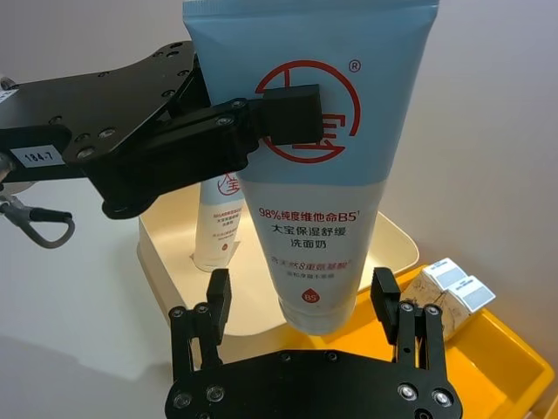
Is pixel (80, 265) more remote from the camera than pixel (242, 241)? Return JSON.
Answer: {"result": false}
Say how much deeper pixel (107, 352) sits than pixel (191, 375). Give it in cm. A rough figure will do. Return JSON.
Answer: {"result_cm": 23}
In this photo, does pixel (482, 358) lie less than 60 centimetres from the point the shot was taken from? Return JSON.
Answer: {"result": true}
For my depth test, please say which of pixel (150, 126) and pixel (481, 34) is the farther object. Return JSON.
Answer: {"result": "pixel (481, 34)"}
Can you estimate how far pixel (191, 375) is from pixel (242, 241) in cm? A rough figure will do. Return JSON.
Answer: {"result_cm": 41}
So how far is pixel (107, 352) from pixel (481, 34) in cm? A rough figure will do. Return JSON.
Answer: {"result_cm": 54}
